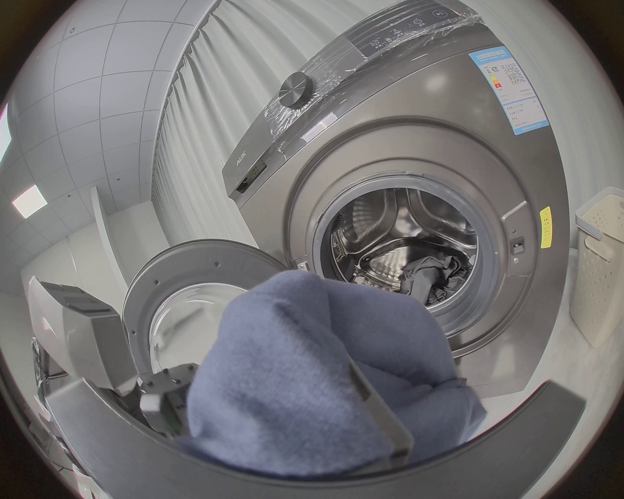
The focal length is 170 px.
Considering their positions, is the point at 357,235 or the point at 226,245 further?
the point at 357,235

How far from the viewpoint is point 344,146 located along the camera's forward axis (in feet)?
0.722

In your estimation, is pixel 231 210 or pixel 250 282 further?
pixel 231 210

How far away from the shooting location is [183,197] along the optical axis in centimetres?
187.5

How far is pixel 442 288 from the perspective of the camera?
373 millimetres

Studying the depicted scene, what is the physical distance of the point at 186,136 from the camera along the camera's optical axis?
1.389 meters

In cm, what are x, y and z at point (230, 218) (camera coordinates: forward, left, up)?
(134.3, 69.5, 25.5)

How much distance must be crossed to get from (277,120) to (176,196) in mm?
2763

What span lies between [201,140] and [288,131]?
158.5cm

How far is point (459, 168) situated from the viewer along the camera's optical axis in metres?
0.153

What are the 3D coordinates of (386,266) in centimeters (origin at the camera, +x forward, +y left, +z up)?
(58.0, -26.8, -6.5)

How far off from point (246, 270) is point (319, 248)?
151 mm

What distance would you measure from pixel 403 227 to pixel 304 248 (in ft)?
1.096

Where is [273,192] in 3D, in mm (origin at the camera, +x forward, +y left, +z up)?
(324, 79, 113)

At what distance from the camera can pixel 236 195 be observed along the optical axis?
1.286 ft

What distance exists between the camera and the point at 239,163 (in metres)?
0.340

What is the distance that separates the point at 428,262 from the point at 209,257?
1.648 ft

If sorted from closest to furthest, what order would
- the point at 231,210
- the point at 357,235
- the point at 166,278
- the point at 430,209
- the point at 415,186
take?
1. the point at 415,186
2. the point at 166,278
3. the point at 430,209
4. the point at 357,235
5. the point at 231,210

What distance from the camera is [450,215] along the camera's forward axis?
0.402m

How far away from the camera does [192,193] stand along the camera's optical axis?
5.430 ft

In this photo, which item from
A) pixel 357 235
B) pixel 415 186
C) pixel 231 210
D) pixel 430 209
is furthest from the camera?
pixel 231 210

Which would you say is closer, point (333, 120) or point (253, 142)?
point (333, 120)

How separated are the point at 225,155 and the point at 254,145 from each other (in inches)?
42.62
